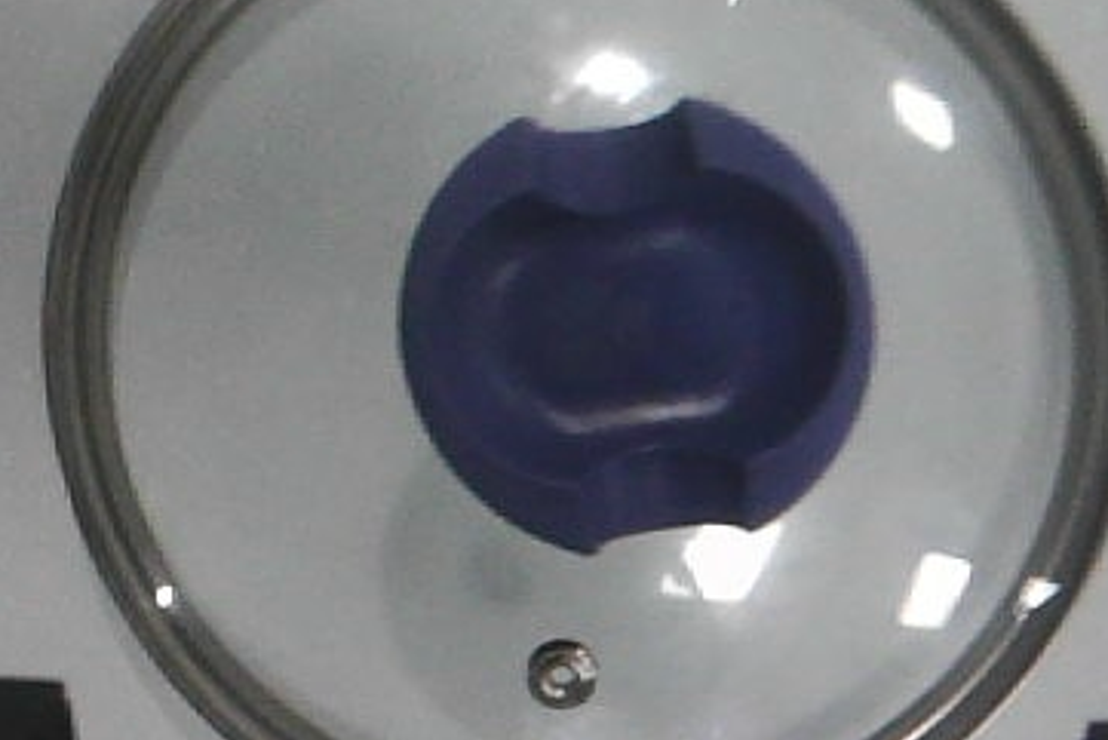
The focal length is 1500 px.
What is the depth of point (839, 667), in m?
0.251
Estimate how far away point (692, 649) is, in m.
0.250
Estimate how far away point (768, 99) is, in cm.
25.0
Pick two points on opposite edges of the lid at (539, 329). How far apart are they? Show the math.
Physical span ≈ 17.5 cm
Edge pixels: (72, 174), (1103, 518)
Span in the image = √((1103 − 72)² + (518 − 174)²) = 1087 px
